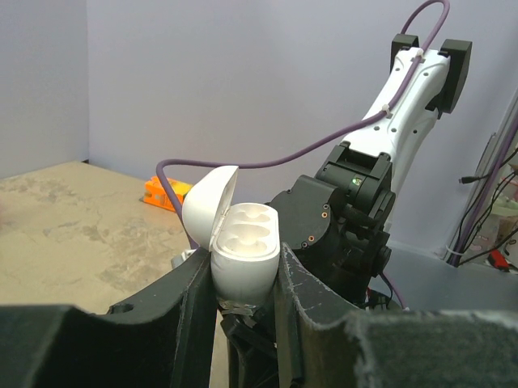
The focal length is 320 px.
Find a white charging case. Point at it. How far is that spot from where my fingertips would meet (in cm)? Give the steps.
Where the fingertips would meet: at (246, 248), depth ~ 14.8 cm
White charging case: at (239, 234), depth ~ 11.9 cm
Forward = object depth - fingertip depth = 11.9 - 14.8 = -2.9 cm
Right of the fingertips ~ -0.1 cm
Down from the fingertips ~ -1.0 cm
Straight-line distance = sqrt(forward**2 + right**2 + down**2) = sqrt((-2.9)**2 + (-0.1)**2 + (-1.0)**2) = 3.1 cm
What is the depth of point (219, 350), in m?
0.403
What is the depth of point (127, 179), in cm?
85.0
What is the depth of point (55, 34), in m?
0.735
